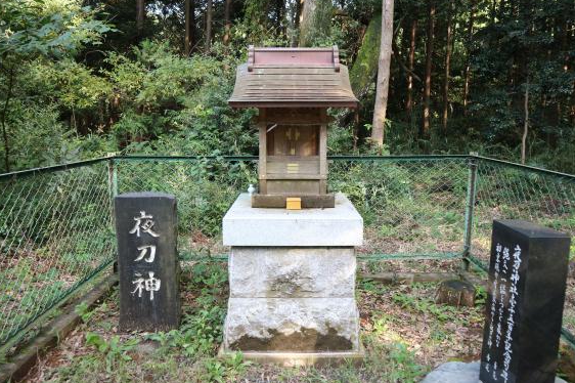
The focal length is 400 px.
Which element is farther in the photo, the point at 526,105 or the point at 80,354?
the point at 526,105

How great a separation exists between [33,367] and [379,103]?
23.8 ft

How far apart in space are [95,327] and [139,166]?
332 cm

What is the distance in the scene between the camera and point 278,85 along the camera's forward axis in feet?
11.1

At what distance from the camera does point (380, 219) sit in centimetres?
695

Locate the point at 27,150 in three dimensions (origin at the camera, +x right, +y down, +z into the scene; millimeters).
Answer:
(-4117, -657, 6531)

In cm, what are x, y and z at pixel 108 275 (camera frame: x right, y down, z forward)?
(-208, 98, 480)

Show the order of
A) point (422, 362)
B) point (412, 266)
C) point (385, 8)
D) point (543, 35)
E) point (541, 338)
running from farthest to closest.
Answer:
1. point (543, 35)
2. point (385, 8)
3. point (412, 266)
4. point (422, 362)
5. point (541, 338)

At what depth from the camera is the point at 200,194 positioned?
21.0 ft

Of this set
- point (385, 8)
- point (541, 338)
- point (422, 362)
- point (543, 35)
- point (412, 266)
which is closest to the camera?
point (541, 338)

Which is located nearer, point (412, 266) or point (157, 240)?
point (157, 240)

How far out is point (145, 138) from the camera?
10828 mm

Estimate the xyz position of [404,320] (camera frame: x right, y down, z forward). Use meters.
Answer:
(1.14, 1.25, 3.91)

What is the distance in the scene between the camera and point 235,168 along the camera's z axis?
7.00 metres

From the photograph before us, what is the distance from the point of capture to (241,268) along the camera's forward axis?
334 cm

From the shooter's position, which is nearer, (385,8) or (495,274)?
(495,274)

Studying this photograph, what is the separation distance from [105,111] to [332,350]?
33.9ft

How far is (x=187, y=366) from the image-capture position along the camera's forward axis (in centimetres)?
315

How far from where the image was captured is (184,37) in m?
15.0

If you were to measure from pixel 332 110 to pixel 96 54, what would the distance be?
841 centimetres

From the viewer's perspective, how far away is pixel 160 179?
6.67 meters

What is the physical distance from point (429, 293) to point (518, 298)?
92.3 inches

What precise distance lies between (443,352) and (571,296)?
2.26 meters
